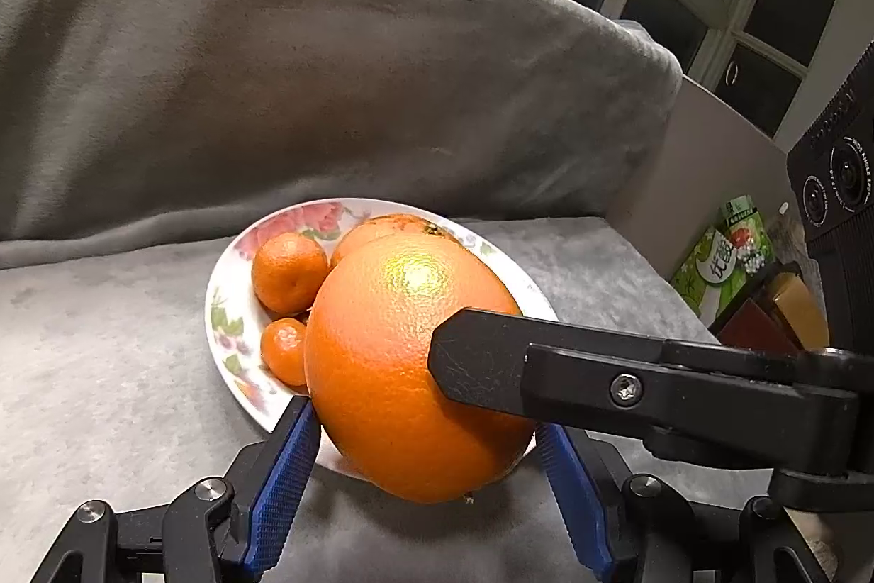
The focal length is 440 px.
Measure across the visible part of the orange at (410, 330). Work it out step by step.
Real size ≈ 7.1 cm
Edges: (400, 233), (430, 502)
Apparent size = √((430 − 400)² + (502 − 233)²) = 271 px
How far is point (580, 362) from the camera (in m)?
0.068
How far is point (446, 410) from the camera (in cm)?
9.4
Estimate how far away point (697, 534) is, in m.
0.061
